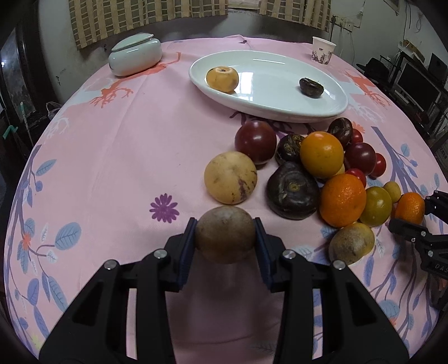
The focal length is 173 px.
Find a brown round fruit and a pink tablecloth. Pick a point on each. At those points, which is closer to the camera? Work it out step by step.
Brown round fruit: at (224, 234), depth ≈ 9.6 cm
Pink tablecloth: at (112, 157), depth ≈ 16.5 cm
Depths: 9.6 < 16.5
Closer to the camera: brown round fruit
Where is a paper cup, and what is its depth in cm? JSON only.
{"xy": [323, 50], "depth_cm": 31.9}
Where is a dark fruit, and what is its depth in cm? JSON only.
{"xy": [311, 87], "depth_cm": 21.9}
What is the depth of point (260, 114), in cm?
17.5
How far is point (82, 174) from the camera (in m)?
0.15
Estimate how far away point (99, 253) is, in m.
0.11
